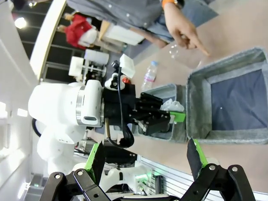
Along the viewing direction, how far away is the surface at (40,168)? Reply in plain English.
Approximately 4.67 m.
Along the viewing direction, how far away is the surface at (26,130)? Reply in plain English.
Approximately 4.08 m.
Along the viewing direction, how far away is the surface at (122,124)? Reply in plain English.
Approximately 0.32 m.
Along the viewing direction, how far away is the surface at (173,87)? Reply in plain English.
Approximately 0.63 m.
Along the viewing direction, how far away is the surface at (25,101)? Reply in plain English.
Approximately 3.85 m.
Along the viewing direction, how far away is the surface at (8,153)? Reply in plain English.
Approximately 2.47 m.
